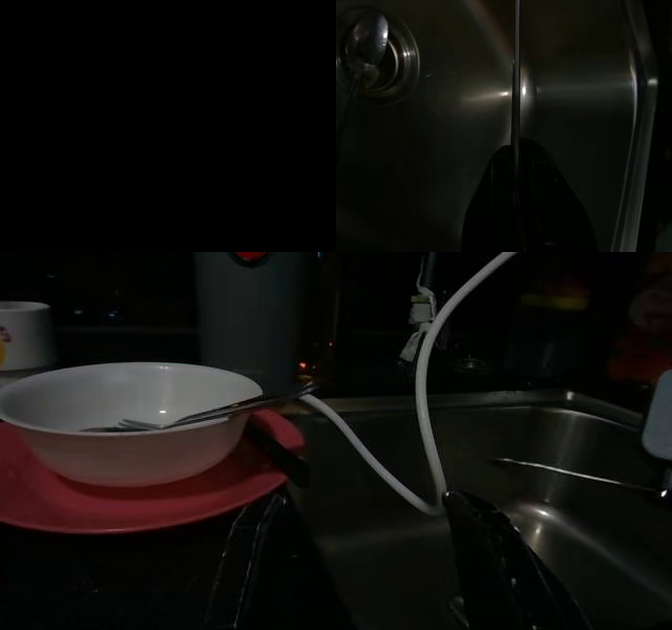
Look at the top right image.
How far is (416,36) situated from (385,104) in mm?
93

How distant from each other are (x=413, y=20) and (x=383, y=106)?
0.359 feet

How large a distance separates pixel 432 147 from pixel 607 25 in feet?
0.840

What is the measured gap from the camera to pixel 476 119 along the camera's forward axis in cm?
43.2

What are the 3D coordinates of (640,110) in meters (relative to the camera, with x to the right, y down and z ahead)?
(0.174, -0.020, 0.402)

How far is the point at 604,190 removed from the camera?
1.126 feet

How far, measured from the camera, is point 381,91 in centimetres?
33.5

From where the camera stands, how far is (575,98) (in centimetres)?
43.0

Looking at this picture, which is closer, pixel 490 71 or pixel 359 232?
pixel 359 232

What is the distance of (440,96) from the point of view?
1.311 feet

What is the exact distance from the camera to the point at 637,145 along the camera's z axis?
0.376 meters

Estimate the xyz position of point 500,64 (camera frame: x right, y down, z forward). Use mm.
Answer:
(-5, -93, 458)

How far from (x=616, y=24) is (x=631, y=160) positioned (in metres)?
0.160

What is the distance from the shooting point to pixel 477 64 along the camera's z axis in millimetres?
439

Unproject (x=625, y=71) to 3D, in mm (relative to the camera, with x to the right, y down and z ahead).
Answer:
(155, -70, 399)

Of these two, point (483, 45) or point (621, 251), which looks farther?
point (483, 45)

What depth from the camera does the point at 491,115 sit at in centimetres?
45.0

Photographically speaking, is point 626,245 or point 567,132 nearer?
point 626,245

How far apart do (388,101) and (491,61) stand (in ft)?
0.553

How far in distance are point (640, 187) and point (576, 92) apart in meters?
0.148

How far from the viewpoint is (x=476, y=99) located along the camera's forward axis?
438mm
